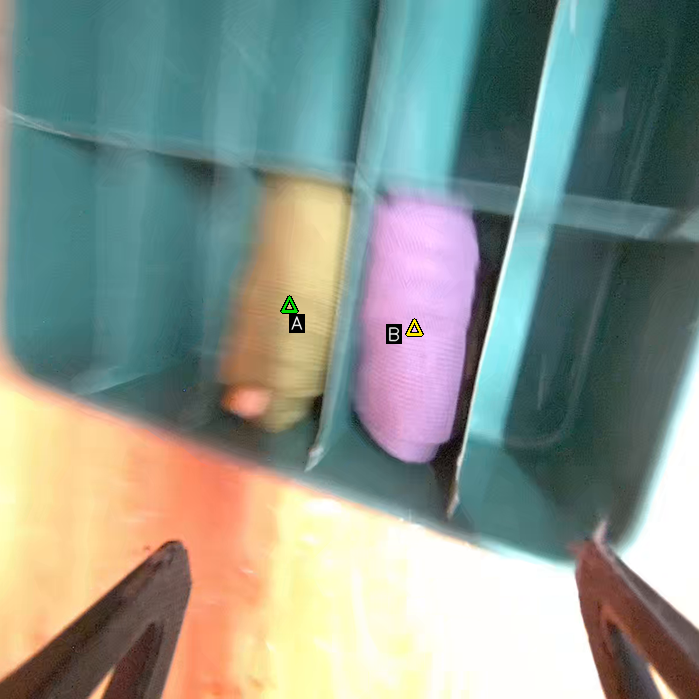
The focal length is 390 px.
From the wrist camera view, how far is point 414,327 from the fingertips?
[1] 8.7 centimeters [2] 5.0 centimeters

1

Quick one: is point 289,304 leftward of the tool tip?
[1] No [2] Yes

2

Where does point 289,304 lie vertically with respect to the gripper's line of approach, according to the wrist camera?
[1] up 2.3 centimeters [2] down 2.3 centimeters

1

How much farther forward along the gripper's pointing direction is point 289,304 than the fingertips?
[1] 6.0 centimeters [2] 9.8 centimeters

2

